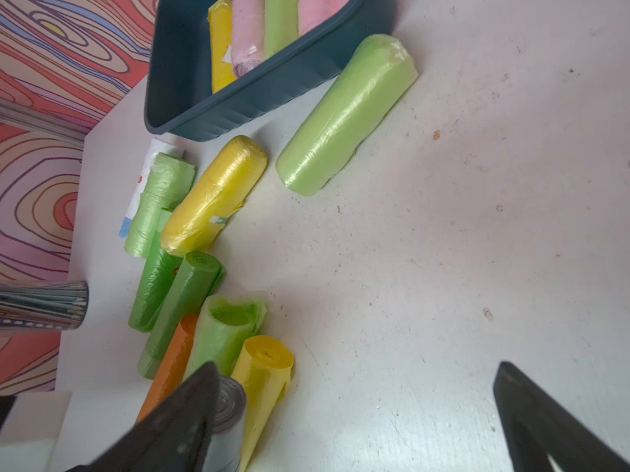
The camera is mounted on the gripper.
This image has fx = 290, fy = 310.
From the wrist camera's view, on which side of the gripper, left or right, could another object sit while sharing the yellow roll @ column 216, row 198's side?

left

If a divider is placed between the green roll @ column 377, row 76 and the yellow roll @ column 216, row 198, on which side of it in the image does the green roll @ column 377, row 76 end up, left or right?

right

